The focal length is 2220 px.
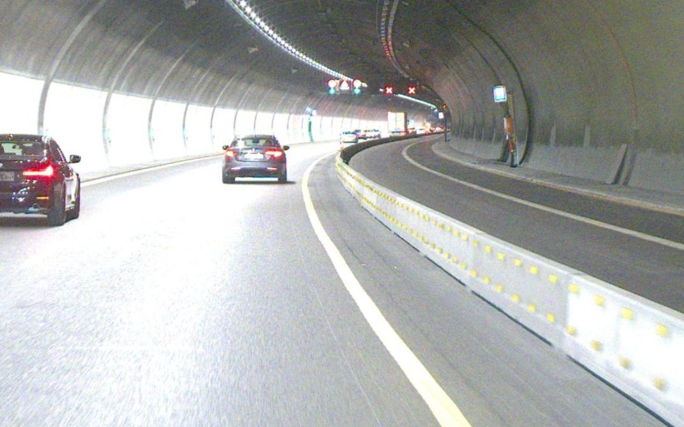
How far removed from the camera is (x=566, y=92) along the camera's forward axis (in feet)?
262

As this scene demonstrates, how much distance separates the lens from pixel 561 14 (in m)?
68.7

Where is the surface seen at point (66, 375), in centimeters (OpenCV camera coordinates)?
(-169, 99, 1362)

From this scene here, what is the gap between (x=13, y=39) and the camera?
53.6m

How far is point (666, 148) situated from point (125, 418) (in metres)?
45.6

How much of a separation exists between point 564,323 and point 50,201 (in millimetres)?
18765

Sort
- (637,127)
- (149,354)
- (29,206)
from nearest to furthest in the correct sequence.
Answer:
(149,354) → (29,206) → (637,127)

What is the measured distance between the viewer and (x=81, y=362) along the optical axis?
14567 mm

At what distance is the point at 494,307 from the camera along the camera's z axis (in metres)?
19.6

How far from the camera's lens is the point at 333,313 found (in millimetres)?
18479

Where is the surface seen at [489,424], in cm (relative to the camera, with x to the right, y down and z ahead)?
(76, 109, 1163)

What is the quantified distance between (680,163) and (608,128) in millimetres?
13893

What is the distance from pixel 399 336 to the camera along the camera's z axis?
16483 millimetres

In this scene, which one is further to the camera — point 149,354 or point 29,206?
point 29,206

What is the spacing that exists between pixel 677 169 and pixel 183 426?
43.3 m

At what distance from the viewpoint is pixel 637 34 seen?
57.5 m

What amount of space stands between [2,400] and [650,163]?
47.5m

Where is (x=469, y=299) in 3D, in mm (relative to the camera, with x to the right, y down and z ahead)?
(1152, 775, 20261)

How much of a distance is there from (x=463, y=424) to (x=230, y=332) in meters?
5.27

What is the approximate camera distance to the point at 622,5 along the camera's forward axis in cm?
5638

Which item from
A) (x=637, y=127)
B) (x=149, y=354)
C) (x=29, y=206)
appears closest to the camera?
(x=149, y=354)

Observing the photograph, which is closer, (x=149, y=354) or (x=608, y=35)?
(x=149, y=354)
